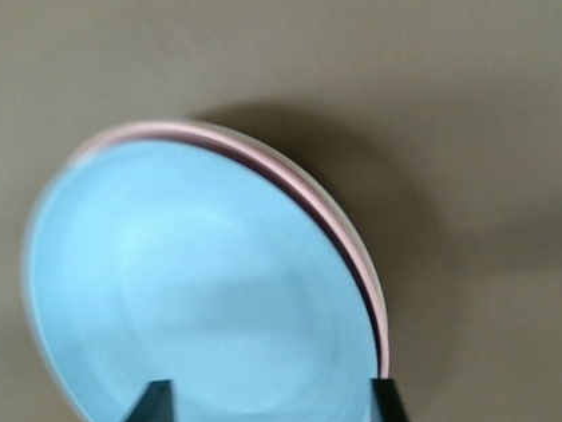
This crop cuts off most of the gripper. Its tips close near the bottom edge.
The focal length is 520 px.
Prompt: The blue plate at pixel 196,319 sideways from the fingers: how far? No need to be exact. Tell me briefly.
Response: Something like 0.05m left.

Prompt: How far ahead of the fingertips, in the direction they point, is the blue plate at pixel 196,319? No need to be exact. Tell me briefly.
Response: Close to 0.11m.

